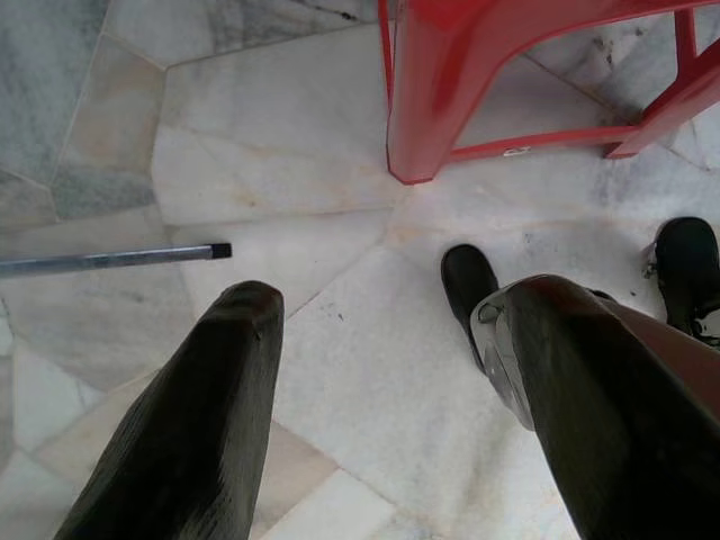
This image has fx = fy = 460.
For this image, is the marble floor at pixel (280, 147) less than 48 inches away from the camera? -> Yes
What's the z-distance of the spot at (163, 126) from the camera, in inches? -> Maybe 26.6 inches.
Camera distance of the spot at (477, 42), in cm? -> Around 23.4 centimeters.
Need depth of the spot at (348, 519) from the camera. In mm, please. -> About 702 millimeters from the camera.
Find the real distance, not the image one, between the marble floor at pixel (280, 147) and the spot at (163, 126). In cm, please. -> roughly 18.2 centimeters
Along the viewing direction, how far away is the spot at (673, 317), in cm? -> Its depth is about 62.9 centimeters.
